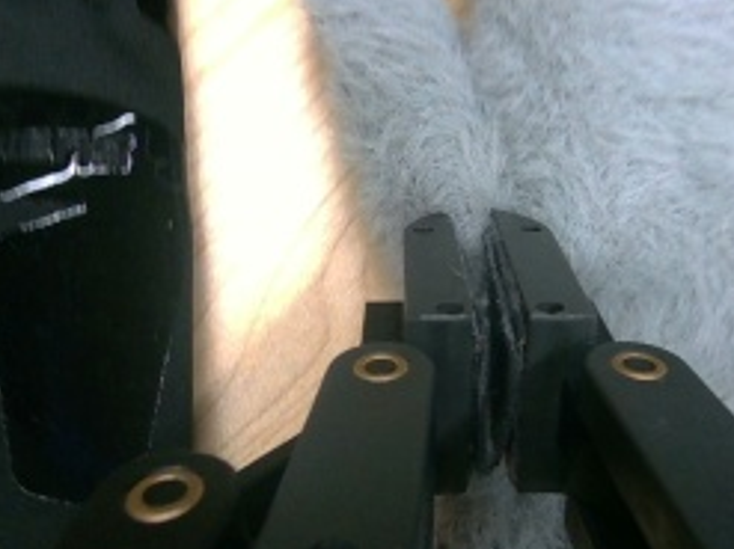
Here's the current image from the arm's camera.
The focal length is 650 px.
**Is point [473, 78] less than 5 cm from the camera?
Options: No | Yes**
No

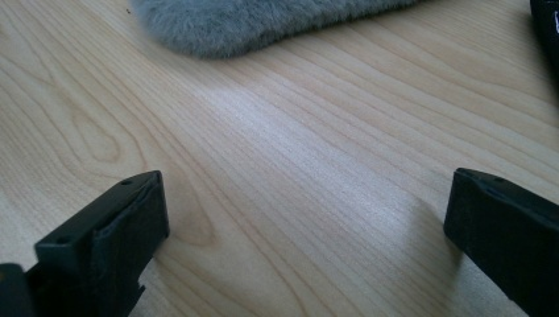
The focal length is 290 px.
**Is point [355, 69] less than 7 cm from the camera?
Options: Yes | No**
No

